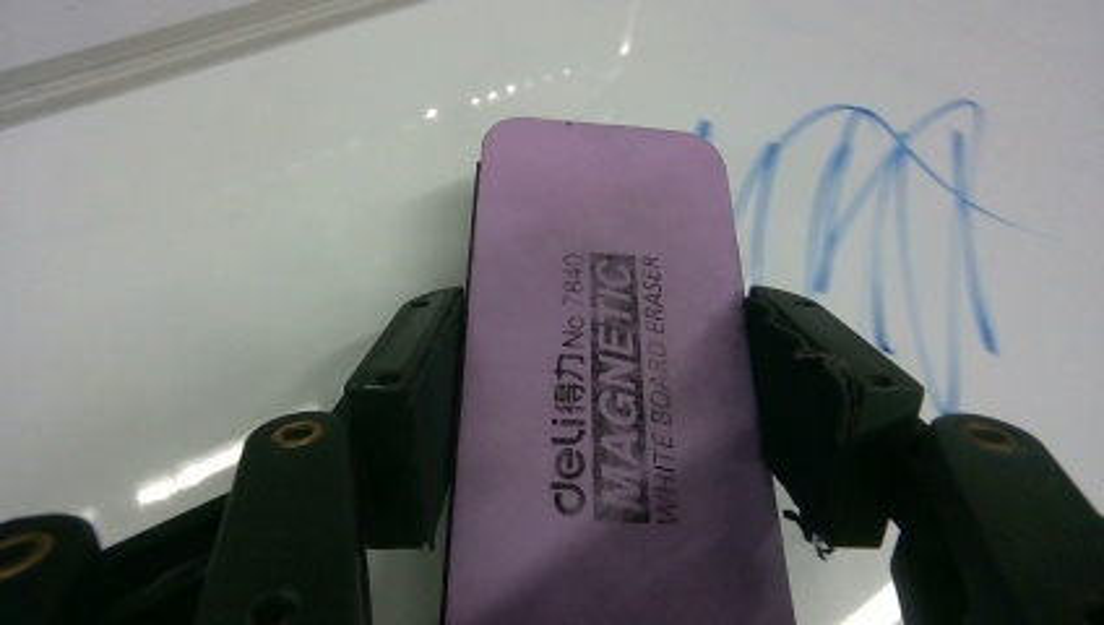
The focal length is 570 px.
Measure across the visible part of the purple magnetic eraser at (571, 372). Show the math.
True size ≈ 4.3 cm
Edges: (464, 372), (748, 372)
Apparent size = 748 − 464 = 284 px
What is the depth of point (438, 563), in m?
0.10
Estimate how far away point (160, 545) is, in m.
0.06
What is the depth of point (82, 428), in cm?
10.8
